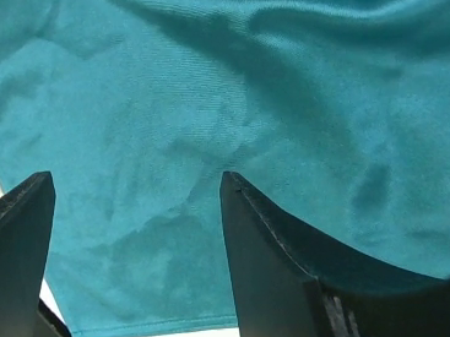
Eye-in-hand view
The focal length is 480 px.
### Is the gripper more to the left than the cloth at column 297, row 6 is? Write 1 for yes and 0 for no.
1

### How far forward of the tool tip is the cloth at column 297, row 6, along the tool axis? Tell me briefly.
7.7 centimeters forward.

